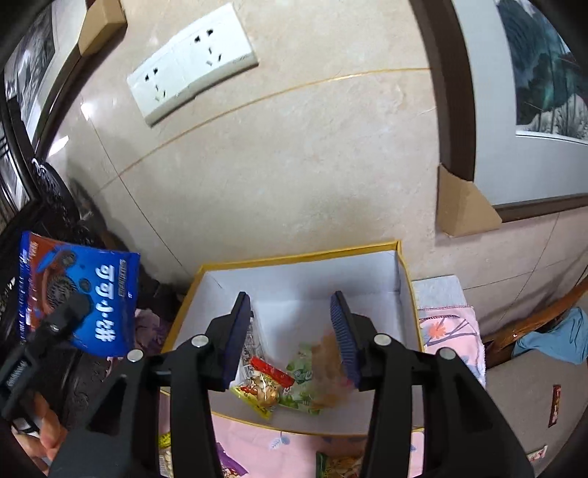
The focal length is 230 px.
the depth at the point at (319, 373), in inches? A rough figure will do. 11 in
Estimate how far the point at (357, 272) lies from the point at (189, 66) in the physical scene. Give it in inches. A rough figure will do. 14 in
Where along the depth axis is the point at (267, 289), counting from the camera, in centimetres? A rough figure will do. 39 cm
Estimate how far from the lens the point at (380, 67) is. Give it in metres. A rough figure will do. 0.16 m
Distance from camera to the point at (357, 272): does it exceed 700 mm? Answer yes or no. No
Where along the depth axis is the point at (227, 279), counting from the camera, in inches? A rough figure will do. 15 in
